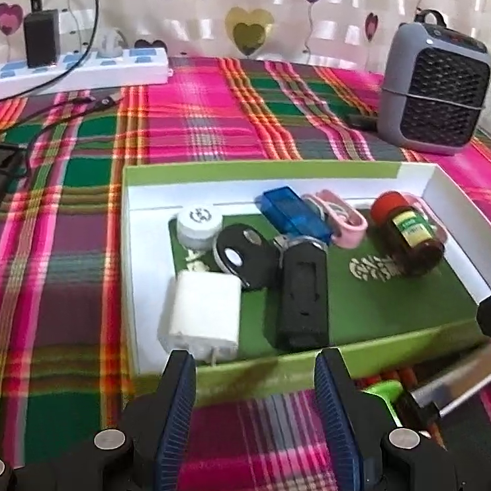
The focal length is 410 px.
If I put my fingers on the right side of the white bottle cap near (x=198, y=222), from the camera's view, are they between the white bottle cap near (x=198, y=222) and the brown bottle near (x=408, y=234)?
yes
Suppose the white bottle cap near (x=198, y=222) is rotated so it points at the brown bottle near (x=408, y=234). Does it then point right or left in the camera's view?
right
